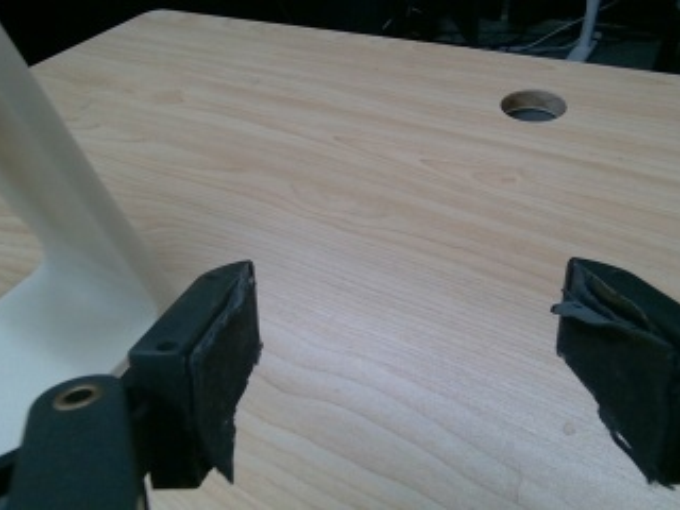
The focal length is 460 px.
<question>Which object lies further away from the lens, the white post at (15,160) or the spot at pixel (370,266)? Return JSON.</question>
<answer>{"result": "spot at pixel (370,266)"}</answer>
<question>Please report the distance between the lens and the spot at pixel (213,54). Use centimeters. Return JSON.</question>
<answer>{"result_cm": 50.1}</answer>
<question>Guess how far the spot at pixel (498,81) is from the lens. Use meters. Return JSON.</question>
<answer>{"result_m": 0.383}</answer>
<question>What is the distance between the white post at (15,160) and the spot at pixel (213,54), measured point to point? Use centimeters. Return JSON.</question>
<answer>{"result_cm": 36.0}</answer>
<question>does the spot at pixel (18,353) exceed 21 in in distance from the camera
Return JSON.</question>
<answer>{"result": false}</answer>
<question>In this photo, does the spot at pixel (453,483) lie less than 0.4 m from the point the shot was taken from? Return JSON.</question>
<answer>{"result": true}</answer>
